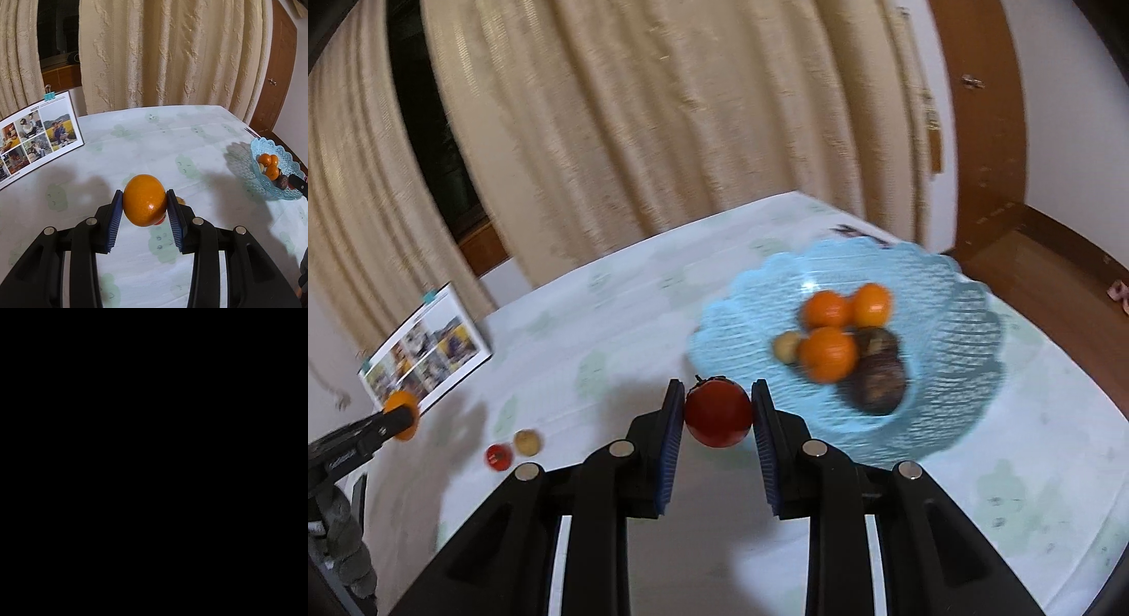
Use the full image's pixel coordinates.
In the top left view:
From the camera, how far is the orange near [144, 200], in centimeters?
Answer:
~10.4 centimeters
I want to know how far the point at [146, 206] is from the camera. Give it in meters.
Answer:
~0.103 meters
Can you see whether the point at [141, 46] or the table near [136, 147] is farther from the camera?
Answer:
The point at [141, 46]
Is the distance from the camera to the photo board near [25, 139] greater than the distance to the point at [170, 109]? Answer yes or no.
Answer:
No
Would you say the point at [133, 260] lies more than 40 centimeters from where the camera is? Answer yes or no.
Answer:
No
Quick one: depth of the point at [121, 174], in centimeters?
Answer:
~28.4 centimeters
